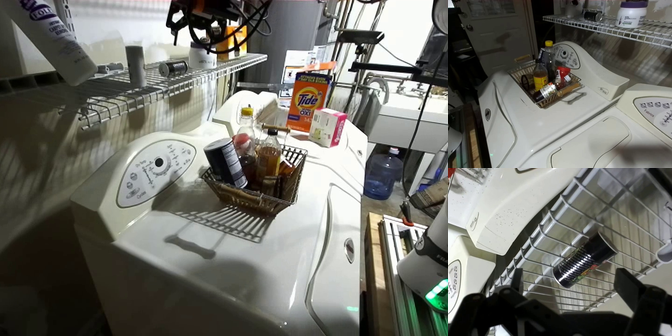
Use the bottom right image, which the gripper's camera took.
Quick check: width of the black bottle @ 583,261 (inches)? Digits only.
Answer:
1.4
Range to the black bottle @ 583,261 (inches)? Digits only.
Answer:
9.1
